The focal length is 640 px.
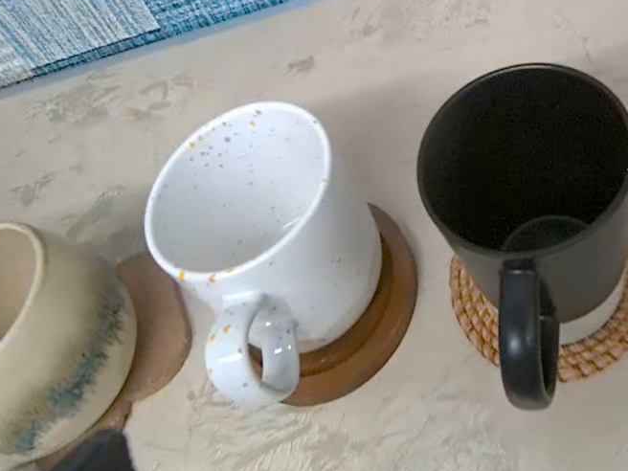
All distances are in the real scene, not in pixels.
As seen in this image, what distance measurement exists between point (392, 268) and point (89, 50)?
1.353 feet

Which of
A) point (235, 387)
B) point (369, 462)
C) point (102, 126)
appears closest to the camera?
point (235, 387)

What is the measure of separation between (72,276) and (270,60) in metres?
0.228

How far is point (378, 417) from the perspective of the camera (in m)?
0.338

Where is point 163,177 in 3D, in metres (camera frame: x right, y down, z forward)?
(-0.067, -0.029, 0.328)

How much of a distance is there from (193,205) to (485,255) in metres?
0.165

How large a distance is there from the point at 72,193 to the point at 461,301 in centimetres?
31.2

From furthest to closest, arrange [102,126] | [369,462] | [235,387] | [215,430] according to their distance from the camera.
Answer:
[102,126], [215,430], [369,462], [235,387]

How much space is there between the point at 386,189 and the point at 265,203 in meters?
0.076

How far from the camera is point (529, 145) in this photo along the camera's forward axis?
292mm

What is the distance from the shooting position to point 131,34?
2.037 feet

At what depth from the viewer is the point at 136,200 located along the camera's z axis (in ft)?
1.608

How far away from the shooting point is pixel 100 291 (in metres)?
0.362

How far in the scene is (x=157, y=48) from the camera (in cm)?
58.3

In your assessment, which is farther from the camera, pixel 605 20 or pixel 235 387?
pixel 605 20

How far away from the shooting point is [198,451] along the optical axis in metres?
0.372

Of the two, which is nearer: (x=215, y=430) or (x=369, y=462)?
(x=369, y=462)

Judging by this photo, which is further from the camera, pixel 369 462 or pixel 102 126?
pixel 102 126

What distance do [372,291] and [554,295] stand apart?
11.1 cm

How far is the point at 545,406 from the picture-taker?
0.239m

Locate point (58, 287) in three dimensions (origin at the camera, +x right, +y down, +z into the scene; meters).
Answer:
(-0.113, 0.018, 0.343)

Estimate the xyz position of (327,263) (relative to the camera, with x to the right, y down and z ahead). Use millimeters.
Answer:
(9, 10, 301)

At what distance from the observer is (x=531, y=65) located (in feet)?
0.858
